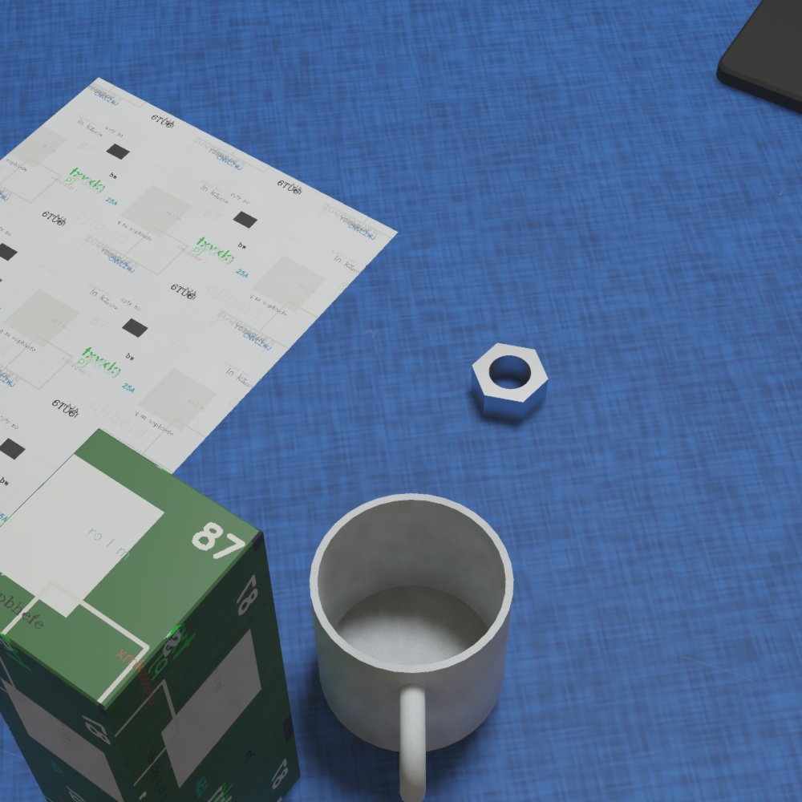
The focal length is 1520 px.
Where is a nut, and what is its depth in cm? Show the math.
Pixel: (511, 366)
Edges: (471, 376), (546, 389)
Size in the image = sqrt((546 - 471)**2 + (389 - 376)**2) = 76 px
Real size ~ 3.6 cm
Depth = focal length * real size / size in the image = 1520 * 3.6 / 76 = 72.0 cm
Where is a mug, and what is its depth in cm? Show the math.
Pixel: (411, 613)
Edges: (317, 647), (506, 647)
Size in the image = 506 - 317 = 189 px
Real size ~ 7.5 cm
Depth = focal length * real size / size in the image = 1520 * 7.5 / 189 = 60.3 cm
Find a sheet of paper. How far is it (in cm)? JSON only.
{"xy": [150, 282], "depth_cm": 78.1}
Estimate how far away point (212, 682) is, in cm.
49.1
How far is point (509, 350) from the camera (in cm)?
73.2
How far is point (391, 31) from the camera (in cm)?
89.4
